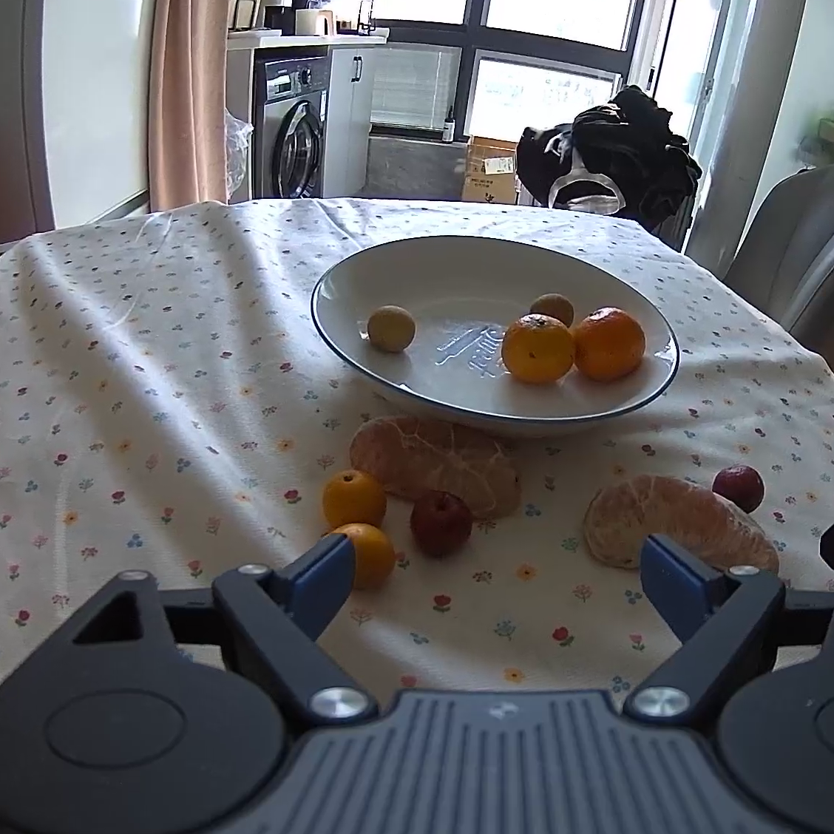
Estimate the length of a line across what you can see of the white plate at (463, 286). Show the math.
Actual span ~ 20.1 cm
Opposite edges: (314, 290), (672, 378)
Span in the image = sqrt((672 - 314)**2 + (378 - 290)**2) = 369 px
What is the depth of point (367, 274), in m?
0.335
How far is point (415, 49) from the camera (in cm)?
239.8
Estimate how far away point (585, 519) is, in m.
0.231
